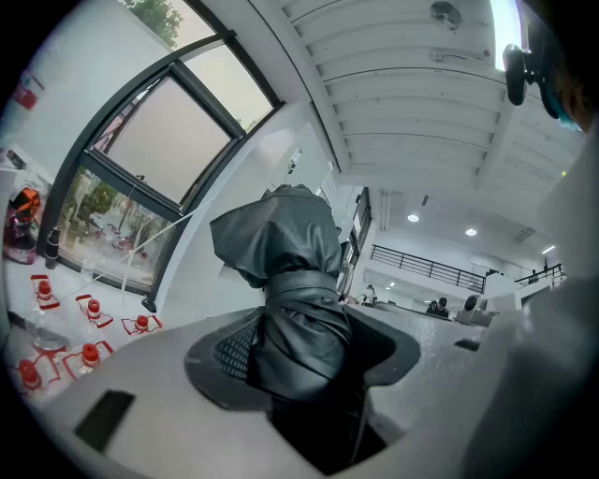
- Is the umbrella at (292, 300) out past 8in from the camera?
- No
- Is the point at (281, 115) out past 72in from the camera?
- No
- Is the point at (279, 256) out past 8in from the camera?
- No
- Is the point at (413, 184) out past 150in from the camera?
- No
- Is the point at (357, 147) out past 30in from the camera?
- Yes
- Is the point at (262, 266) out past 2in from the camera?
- Yes
